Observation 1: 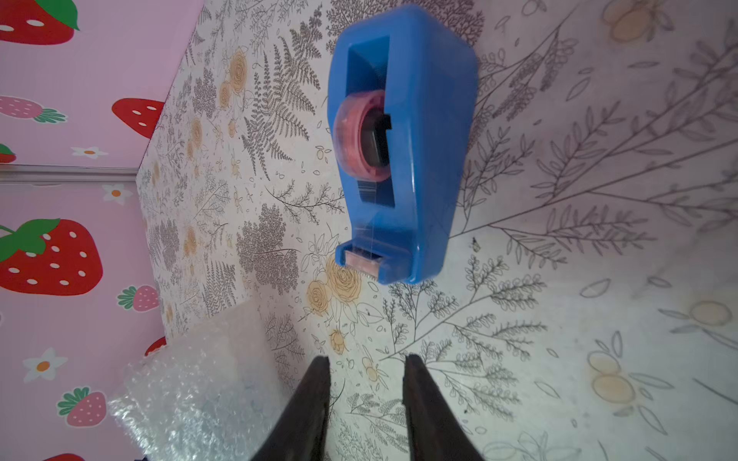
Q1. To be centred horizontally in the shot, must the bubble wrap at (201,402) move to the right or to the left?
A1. right

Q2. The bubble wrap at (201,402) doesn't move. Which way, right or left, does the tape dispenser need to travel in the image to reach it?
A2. left

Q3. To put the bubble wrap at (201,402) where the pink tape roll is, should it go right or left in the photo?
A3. right

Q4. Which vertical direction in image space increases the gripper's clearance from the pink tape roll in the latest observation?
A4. down

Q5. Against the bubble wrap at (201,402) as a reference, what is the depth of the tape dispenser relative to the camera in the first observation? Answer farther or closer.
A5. closer

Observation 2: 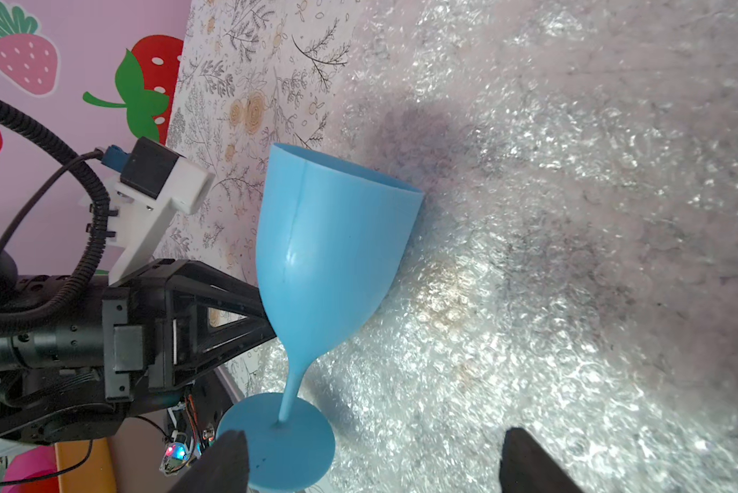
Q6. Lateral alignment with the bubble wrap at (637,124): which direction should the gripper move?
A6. right

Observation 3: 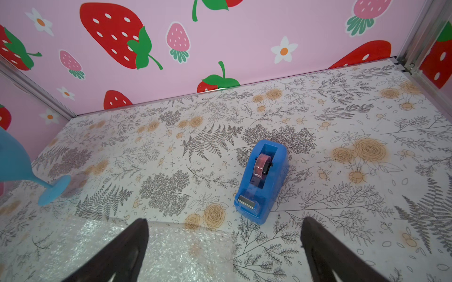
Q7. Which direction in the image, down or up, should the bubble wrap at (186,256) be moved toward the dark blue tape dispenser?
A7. up

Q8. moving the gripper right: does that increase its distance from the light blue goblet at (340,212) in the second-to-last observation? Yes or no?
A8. yes

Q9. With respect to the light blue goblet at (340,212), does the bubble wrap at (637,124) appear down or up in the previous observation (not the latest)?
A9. up

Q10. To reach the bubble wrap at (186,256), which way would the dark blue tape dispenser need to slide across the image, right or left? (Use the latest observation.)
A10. left

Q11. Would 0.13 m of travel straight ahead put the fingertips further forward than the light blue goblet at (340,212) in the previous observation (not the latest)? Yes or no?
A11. yes

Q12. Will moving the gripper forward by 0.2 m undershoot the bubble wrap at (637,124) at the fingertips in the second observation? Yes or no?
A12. no

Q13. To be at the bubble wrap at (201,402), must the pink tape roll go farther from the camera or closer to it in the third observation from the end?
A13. farther

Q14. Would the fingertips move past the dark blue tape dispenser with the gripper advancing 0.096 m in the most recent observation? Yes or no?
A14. no

